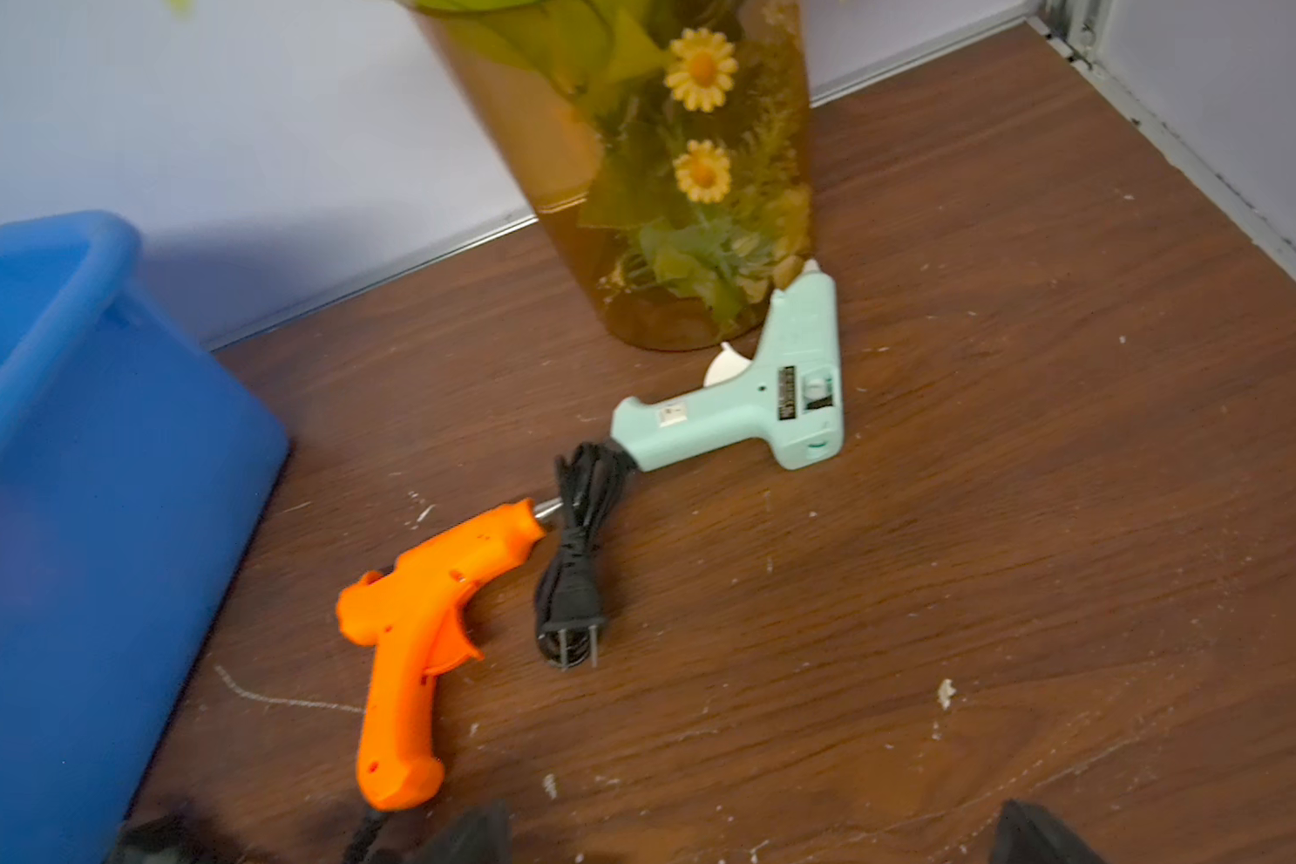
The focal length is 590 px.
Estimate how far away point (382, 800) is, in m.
0.239
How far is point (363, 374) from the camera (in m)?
0.399
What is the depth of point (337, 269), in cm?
42.6
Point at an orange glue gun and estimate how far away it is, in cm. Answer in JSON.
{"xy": [401, 608], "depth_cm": 27.7}
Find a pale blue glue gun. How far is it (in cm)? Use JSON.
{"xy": [773, 398], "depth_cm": 28.3}
